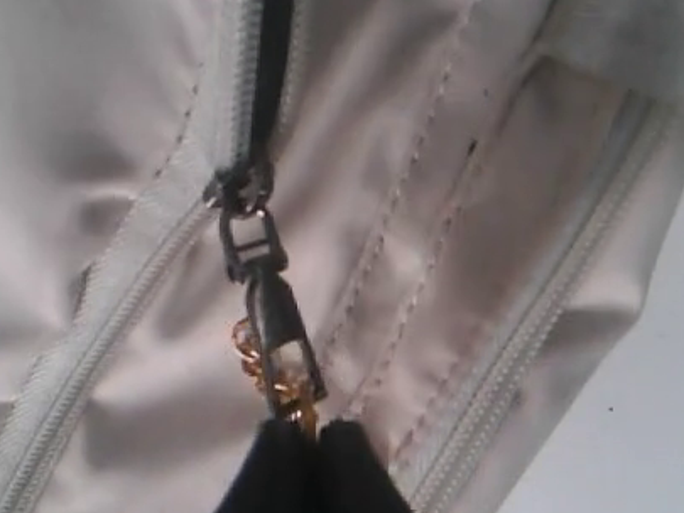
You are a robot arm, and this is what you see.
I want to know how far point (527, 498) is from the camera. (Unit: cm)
Approx. 28.3 cm
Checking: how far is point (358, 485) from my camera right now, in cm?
Approx. 9.6 cm
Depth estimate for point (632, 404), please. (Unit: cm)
Approx. 27.0 cm
